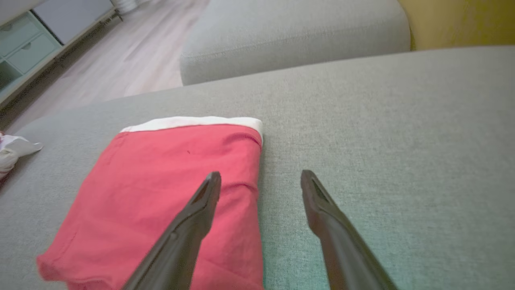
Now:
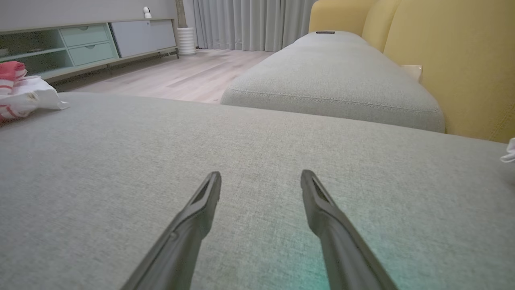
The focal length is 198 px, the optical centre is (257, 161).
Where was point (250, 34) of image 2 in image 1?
out of view
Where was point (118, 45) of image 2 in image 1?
[54, 32]
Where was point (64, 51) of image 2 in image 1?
[4, 63]
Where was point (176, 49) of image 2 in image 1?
[115, 10]
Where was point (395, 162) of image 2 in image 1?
[331, 120]
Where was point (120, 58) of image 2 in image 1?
[63, 46]
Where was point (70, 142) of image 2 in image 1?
[65, 184]
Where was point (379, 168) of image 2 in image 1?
[316, 133]
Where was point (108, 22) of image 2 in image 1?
[30, 10]
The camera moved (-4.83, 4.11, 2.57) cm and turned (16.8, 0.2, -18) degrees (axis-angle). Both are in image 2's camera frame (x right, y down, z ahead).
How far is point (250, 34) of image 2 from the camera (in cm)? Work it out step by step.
In image 1: out of view, so can't triangulate
Depth by eye ≈ 336.1 cm
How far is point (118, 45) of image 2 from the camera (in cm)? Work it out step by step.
In image 1: (54, 32)
Lens distortion: too large to triangulate
Depth by eye ≈ 195.5 cm
